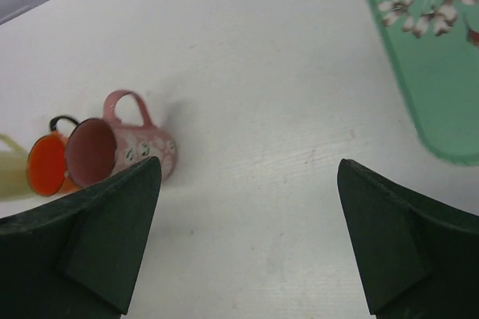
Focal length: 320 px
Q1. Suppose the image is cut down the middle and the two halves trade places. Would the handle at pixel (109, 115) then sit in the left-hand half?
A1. No.

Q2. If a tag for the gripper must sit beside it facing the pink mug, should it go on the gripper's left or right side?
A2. Left.

